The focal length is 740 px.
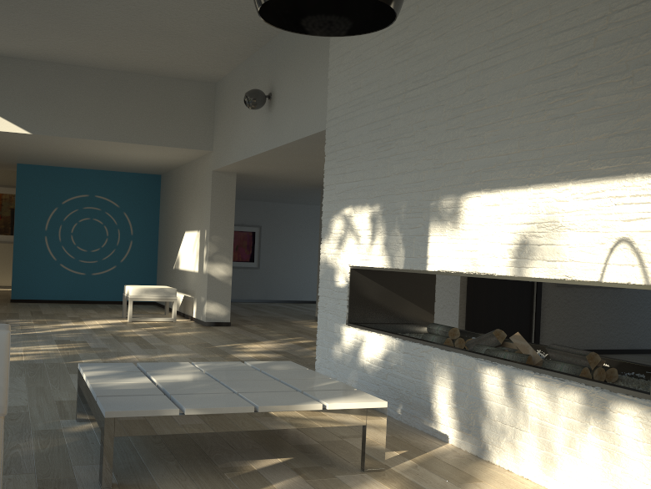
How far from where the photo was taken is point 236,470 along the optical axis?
3156 mm

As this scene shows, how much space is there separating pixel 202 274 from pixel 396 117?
5444 millimetres

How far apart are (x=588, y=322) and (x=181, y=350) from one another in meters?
4.41

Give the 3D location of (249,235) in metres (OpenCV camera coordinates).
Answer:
(-1.46, -0.17, 14.15)

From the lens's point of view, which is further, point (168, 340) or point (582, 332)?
point (582, 332)

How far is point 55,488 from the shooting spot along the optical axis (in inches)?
110

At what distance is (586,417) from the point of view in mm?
2953

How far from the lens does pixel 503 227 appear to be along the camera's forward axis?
3504mm

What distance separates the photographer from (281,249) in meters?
14.4

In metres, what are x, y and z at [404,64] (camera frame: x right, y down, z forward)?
(0.47, -1.07, 4.45)

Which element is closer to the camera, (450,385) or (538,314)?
(450,385)

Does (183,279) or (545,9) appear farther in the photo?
(183,279)

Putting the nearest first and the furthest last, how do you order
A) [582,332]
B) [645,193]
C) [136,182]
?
[645,193], [582,332], [136,182]

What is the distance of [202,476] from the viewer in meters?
3.05

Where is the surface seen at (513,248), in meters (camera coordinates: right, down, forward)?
(0.86, 0.02, 3.43)

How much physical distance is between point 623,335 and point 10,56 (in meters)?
7.57

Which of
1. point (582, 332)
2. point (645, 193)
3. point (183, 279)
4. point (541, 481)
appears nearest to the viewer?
point (645, 193)

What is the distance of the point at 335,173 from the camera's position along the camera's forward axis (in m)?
5.32

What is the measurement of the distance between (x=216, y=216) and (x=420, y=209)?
17.8 feet

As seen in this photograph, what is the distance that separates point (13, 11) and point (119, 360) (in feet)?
11.0

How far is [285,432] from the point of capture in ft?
12.7

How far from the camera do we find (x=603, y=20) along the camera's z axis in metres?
2.98

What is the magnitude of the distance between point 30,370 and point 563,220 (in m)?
4.04
